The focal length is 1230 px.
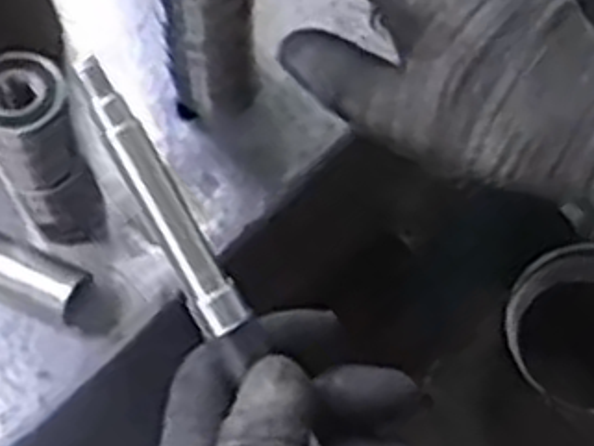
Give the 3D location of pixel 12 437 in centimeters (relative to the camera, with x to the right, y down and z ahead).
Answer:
(-11.4, 8.7, 50.1)

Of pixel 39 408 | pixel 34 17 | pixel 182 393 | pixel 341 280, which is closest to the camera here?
pixel 182 393

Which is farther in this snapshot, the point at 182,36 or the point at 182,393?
the point at 182,36

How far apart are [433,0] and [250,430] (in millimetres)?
169

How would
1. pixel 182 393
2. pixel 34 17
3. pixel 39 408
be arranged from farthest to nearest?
pixel 34 17 → pixel 39 408 → pixel 182 393

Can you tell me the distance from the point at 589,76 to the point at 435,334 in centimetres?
50.9

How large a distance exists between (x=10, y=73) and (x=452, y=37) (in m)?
0.164

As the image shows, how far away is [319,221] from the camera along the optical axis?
921mm

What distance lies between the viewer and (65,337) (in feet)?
1.703

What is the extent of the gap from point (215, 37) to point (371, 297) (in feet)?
1.435

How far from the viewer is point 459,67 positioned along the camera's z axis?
43.5 centimetres

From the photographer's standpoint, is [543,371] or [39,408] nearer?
[39,408]

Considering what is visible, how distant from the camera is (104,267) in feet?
1.734

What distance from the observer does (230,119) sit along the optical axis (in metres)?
0.566

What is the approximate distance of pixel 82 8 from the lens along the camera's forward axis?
64.3 centimetres

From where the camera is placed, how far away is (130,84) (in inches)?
25.59

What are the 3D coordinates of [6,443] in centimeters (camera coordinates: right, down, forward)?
(-11.6, 8.9, 50.1)

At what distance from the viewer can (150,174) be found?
1.283 feet

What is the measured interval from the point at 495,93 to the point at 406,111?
0.034 metres

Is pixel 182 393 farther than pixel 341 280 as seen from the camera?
No

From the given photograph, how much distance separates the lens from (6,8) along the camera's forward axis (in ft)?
1.784

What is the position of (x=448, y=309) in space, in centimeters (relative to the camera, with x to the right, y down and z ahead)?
(11.6, 6.6, 92.8)

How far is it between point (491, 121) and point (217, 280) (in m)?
0.117
